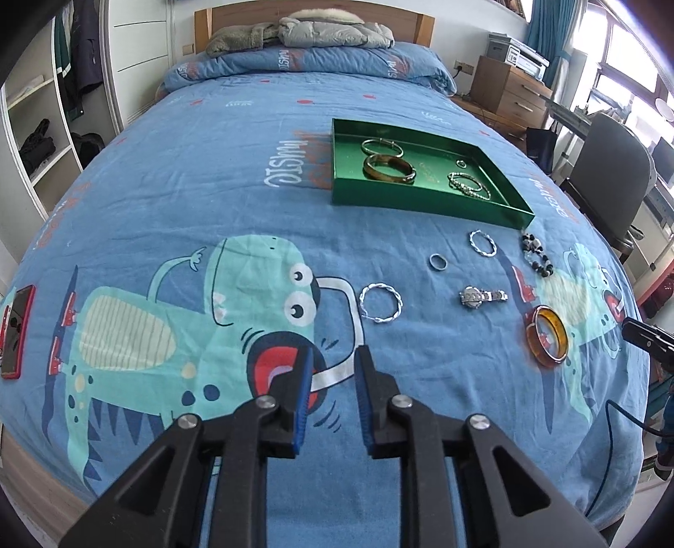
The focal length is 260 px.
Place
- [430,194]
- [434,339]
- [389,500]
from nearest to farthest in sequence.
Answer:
[389,500], [434,339], [430,194]

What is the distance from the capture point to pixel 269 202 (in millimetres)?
287

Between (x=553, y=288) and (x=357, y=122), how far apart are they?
414mm

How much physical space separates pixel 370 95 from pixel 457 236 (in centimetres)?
69.8

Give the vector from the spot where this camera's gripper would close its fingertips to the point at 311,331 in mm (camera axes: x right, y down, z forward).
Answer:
(-17, 5, 79)

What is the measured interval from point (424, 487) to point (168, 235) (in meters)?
0.32

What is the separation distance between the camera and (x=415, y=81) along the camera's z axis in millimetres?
1027

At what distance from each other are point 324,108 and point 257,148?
0.937 feet

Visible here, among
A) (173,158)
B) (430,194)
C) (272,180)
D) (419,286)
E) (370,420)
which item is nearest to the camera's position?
(370,420)

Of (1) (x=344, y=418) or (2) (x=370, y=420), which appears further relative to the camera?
(1) (x=344, y=418)

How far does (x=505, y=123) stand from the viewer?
127.9 cm

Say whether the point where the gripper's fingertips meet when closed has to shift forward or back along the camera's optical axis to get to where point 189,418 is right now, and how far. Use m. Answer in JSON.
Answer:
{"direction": "back", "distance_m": 0.066}

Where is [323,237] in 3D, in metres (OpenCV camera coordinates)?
(-0.011, -0.047, 0.263)

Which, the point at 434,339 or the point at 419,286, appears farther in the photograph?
the point at 419,286

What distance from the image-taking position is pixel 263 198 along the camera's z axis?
0.953 ft

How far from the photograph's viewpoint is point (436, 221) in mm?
292

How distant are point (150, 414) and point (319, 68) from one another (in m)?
1.39

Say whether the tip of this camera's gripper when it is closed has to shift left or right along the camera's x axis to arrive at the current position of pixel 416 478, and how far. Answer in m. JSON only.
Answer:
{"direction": "right", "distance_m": 0.020}

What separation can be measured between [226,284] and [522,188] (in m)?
0.56

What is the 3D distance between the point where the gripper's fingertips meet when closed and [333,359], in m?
0.07

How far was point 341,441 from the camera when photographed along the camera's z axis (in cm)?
16.4

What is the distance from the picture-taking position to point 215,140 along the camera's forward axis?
0.39 m

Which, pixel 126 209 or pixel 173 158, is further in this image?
pixel 173 158

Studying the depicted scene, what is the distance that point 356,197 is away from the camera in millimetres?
285

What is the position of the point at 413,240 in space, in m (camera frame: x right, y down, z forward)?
(0.087, -0.048, 0.271)

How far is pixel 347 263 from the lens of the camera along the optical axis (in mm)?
249

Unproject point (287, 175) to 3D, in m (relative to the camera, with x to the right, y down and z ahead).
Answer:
(-0.060, -0.143, 0.319)
